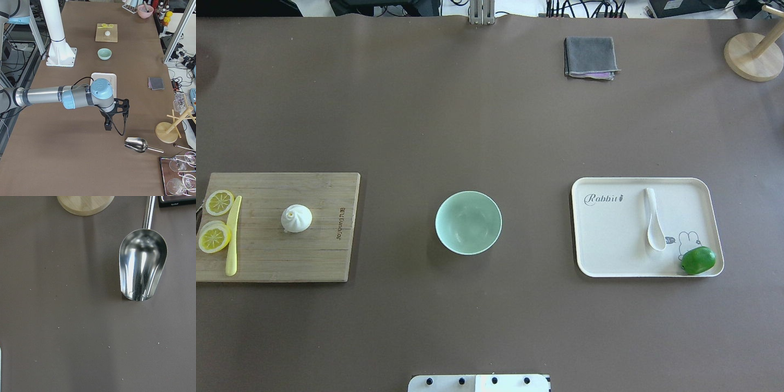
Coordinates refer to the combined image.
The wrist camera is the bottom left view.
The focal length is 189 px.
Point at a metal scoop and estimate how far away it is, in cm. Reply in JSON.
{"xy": [142, 270], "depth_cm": 40.2}
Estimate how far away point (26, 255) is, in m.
0.453
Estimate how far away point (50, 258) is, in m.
0.446
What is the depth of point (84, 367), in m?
0.397
